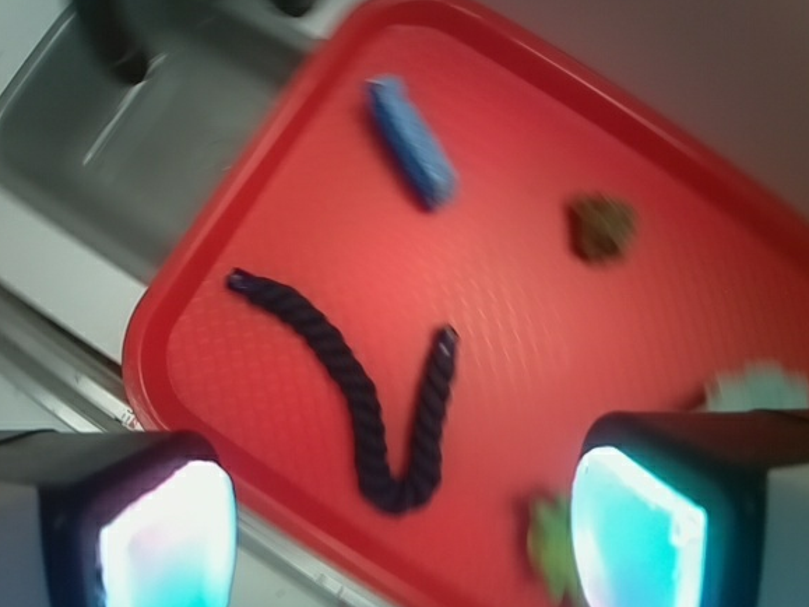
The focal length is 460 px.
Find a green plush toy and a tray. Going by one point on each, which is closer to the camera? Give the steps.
Green plush toy: at (551, 551), depth ≈ 25.5 cm
Tray: at (727, 283), depth ≈ 29.4 cm
Compare the depths: 25.5 < 29.4
Answer: green plush toy
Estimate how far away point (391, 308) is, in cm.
27.9
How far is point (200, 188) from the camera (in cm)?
28.6
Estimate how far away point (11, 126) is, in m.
0.28
